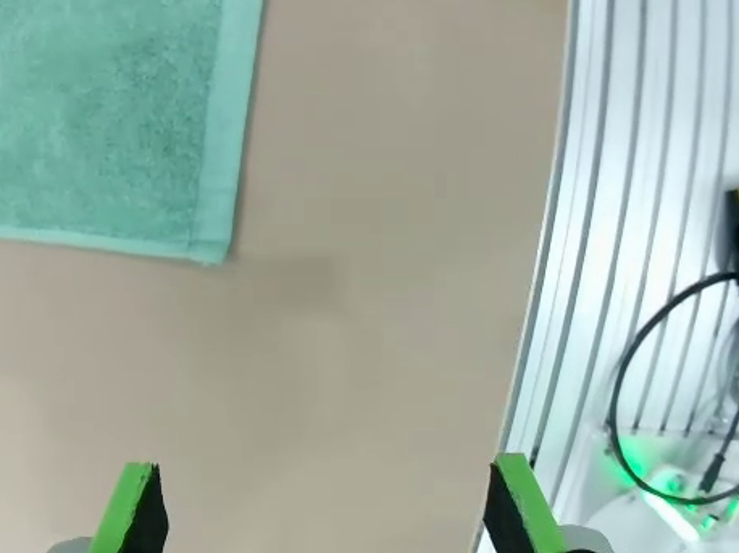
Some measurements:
Prompt: Along the viewing direction, how far away is the spot at (221, 229)?
Response: about 28.3 cm

Prompt: Estimate, in the real 3D scene, the distance from the spot at (260, 215) to the spot at (620, 349).
Response: about 32.0 cm

Prompt: Tell me which of the spot at (65, 516) and the spot at (604, 247) sits nearer to the lens.
Response: the spot at (65, 516)

Prompt: Can you measure the spot at (65, 516) to the spot at (8, 415)?
Response: about 7.4 cm

